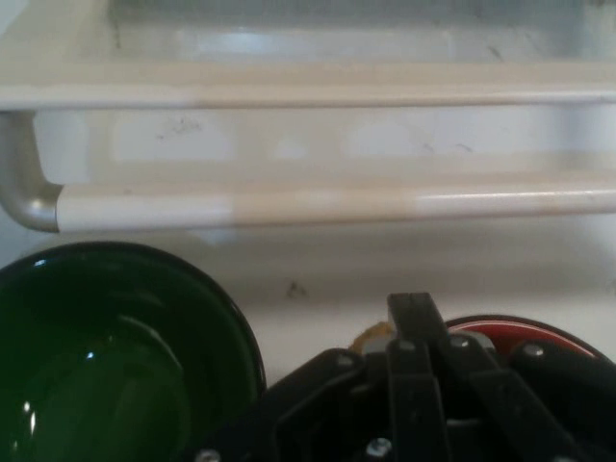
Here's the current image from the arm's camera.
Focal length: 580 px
Between the surface at [483, 402] and the green bowl @ [106, 357], the more distant from the lens is the green bowl @ [106, 357].
Between the surface at [420, 353] and the surface at [254, 27], the more distant from the lens is the surface at [254, 27].
Between the surface at [110, 96] and the surface at [356, 315], the more distant from the lens is the surface at [356, 315].
Between the surface at [214, 132] and the surface at [379, 74], the more distant from the lens is the surface at [214, 132].
Measured point to point, the green bowl @ [106, 357] and the surface at [214, 132] are 159 mm apart.
